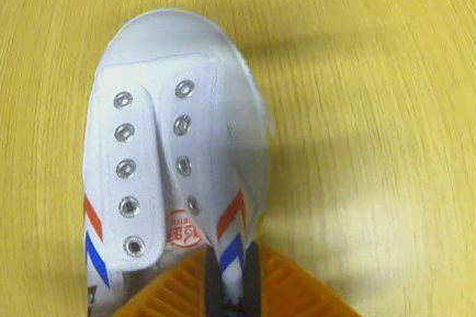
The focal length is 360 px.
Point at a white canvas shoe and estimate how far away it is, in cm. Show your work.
Location: (167, 138)
Opposite edges: (83, 168), (267, 175)
Size in pixels = √((267 - 83)² + (175 - 168)²) = 184 px
Real size ≈ 7.9 cm
Distance from the camera = focal length · real size / size in pixels = 360 · 7.9 / 184 = 15.5 cm
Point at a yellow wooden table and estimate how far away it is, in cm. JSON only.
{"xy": [403, 83], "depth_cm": 18.5}
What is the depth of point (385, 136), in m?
0.175
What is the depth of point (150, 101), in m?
0.156
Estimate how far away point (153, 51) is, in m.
0.165
